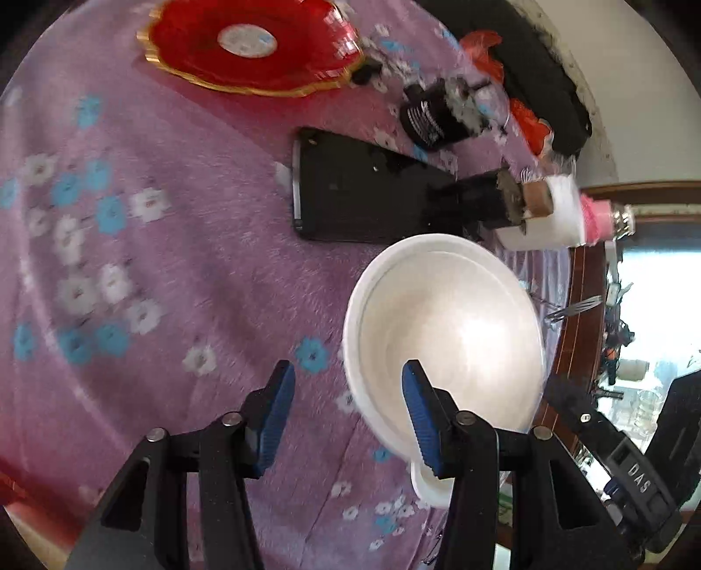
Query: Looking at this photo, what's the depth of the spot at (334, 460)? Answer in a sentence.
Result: I'd say 184 mm.
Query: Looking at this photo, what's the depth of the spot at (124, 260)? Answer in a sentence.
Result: I'd say 108 mm.
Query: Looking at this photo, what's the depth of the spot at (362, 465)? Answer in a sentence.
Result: I'd say 199 mm.
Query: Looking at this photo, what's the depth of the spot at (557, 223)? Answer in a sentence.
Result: I'd say 216 mm.
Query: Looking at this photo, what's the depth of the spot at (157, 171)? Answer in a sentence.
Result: I'd say 113 mm.
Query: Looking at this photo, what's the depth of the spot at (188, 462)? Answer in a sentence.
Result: I'd say 61 mm.
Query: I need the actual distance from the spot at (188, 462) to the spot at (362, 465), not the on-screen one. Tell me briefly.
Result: About 178 mm.
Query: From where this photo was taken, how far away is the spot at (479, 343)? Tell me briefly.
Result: 196 mm or so.
